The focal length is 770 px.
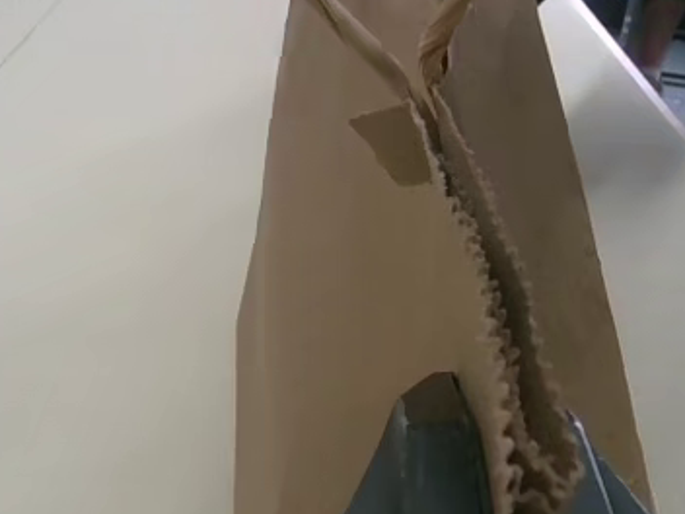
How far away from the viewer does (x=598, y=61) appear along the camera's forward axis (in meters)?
0.497

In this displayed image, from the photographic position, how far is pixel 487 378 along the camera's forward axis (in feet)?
0.230

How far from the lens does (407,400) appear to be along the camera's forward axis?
0.242 ft

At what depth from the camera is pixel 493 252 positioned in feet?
0.245

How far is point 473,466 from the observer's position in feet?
0.220

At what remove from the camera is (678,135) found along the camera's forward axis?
0.420m

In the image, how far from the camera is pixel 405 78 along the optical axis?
81 mm

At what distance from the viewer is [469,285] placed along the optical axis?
74 millimetres

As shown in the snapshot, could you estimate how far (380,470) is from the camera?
0.069m
